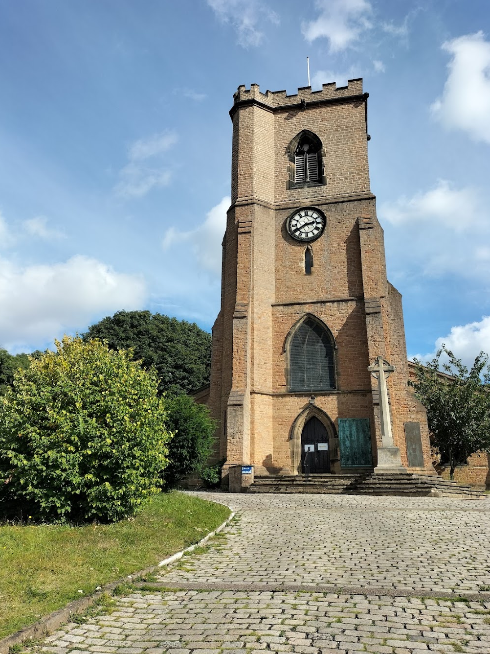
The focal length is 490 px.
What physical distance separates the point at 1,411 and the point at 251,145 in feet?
65.3

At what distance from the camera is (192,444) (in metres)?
15.3

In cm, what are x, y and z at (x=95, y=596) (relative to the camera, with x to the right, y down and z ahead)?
(-155, 279, 509)

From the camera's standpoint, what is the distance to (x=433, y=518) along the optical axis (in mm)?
10056

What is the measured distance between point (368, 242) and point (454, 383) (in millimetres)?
7515

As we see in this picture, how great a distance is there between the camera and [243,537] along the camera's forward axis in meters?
8.85

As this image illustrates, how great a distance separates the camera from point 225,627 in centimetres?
428

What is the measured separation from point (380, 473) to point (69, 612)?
13.9 meters

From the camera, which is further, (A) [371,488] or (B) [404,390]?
(B) [404,390]

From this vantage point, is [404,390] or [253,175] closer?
[404,390]

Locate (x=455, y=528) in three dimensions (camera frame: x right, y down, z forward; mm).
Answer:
(3808, 3645, 8952)

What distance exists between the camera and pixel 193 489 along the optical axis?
63.4ft

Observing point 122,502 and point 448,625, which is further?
point 122,502

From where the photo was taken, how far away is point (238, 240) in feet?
75.6

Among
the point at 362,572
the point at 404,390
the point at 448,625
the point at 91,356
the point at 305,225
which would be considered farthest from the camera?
the point at 305,225

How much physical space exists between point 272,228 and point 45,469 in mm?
18238

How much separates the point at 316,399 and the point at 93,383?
13.7m

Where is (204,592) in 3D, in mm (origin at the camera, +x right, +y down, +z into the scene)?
(-455, 2946, 5485)

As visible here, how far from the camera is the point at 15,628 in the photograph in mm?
4122

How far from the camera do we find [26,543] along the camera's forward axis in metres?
6.76

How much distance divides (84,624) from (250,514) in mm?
7294

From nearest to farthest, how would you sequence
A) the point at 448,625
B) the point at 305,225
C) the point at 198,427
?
the point at 448,625, the point at 198,427, the point at 305,225

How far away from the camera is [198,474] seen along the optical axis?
64.2ft
